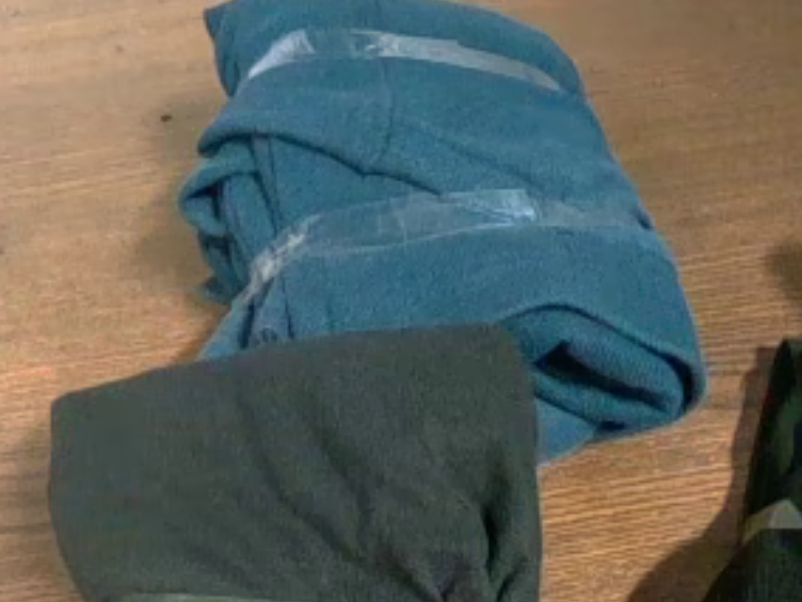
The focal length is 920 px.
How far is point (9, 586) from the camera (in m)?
0.257
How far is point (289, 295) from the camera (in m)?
0.244
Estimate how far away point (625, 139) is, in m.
0.380
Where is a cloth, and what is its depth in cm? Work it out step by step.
Position in the image: (374, 131)
Endpoints: (205, 160), (675, 271)
Size in the image = sqrt((675 - 205)**2 + (271 - 160)**2) = 483 px
Physical size ~ 14.3 cm
Depth = focal length * physical size / size in the image = 920 * 14.3 / 483 = 27.2 cm
